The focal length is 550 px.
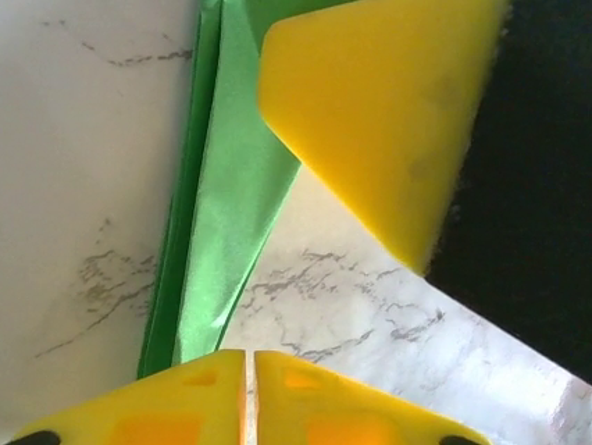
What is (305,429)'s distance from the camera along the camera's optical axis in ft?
0.224

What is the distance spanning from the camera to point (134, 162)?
0.085m

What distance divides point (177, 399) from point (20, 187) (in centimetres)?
3.6

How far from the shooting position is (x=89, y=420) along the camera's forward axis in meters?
0.065

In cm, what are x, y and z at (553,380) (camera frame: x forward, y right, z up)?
(28.0, 12.6, -7.7)

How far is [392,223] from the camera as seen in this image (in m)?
0.068

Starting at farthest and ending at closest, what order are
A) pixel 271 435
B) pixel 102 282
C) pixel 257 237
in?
pixel 257 237, pixel 102 282, pixel 271 435

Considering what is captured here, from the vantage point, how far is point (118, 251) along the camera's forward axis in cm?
8.6

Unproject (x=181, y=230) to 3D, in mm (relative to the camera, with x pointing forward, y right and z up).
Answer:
(94, -20, -1)

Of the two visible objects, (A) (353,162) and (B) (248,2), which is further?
(B) (248,2)

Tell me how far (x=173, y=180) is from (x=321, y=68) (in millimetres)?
33

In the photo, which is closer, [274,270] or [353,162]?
[353,162]

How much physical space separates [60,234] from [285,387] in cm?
4.0

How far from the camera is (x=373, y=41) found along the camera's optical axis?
66mm

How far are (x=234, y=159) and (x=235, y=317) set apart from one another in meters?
0.033

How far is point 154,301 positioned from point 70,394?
20 mm

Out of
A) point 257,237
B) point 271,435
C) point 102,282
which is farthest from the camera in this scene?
point 257,237

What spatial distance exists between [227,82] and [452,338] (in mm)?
128

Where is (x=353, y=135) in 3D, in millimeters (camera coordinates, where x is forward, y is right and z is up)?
(71, 7, 11)

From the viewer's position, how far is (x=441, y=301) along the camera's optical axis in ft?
0.569

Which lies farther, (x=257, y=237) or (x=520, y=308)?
(x=257, y=237)

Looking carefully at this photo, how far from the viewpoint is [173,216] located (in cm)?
9.2

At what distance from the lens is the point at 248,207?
102 mm
